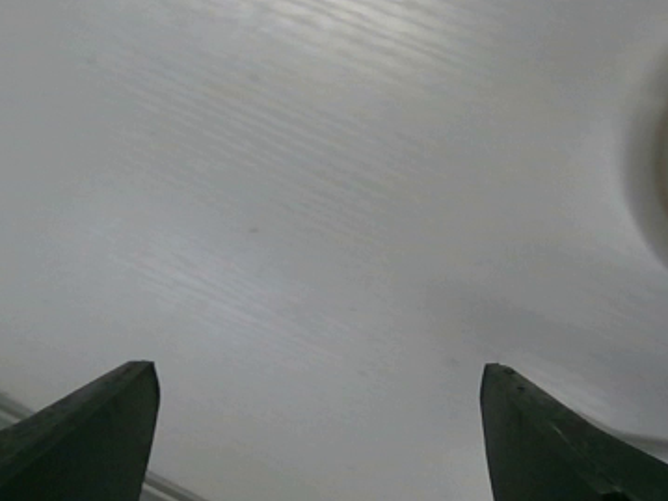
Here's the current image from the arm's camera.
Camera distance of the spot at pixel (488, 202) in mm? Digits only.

282

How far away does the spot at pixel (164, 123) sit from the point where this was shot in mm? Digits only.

314

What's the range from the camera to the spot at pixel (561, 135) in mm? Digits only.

269

